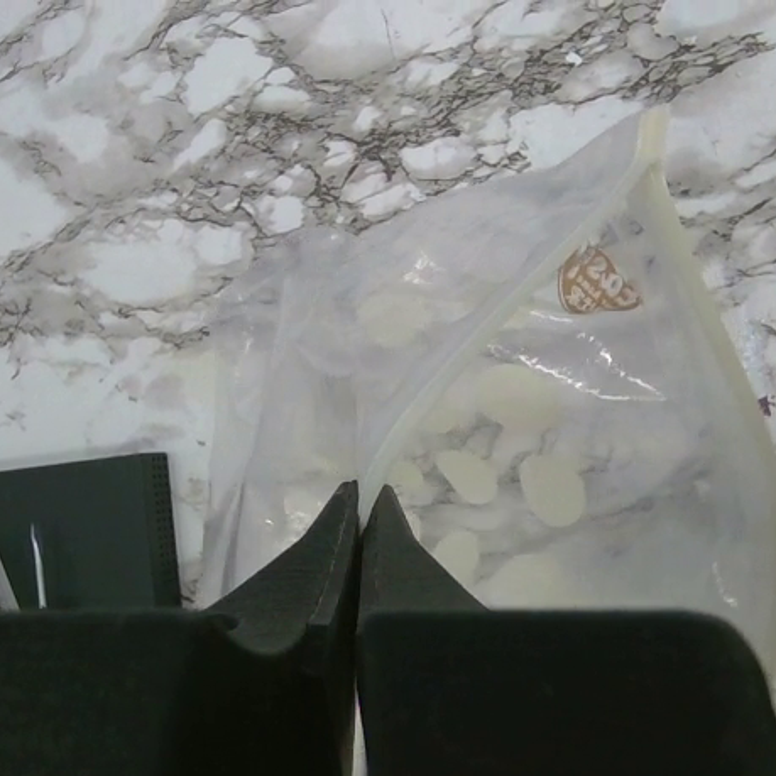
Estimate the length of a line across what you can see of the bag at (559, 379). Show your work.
Actual size ~ 27.6 cm
Opposite edges: (223, 356), (749, 392)
Apparent size = sqrt((749 - 223)**2 + (392 - 356)**2) = 527 px
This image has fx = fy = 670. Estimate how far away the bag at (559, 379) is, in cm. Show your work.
Distance from the camera = focal length * actual size / apparent size = 670 * 27.6 / 527 = 35.1 cm
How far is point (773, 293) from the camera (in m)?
0.306
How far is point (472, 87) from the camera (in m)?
0.348
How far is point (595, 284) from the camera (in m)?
0.351
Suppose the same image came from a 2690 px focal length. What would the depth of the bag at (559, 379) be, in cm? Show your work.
Distance from the camera = focal length * actual size / apparent size = 2690 * 27.6 / 527 = 140.9 cm
